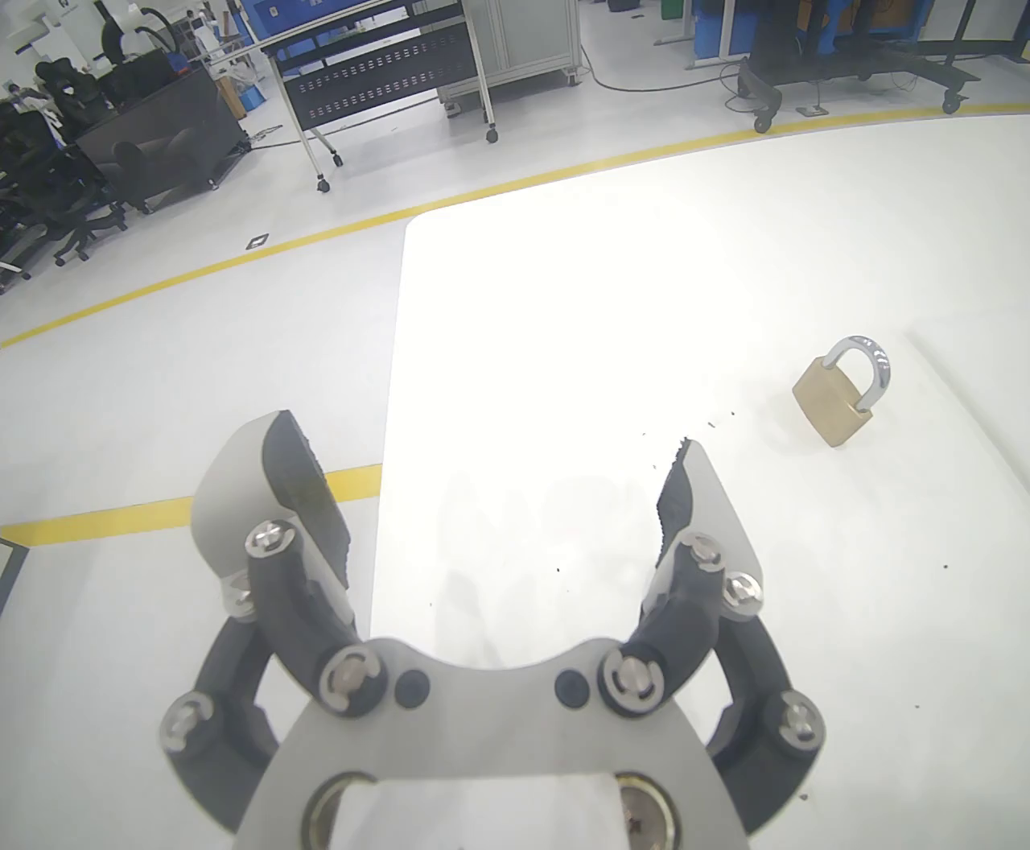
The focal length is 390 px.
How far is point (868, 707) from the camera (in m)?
0.159
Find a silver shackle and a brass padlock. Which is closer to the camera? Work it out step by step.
Silver shackle: pixel (881, 367), depth: about 18.6 cm
Brass padlock: pixel (831, 402), depth: about 21.8 cm
Compare the depths: 18.6 < 21.8
Closer: silver shackle
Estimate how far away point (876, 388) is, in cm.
19.1
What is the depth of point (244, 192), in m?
2.574
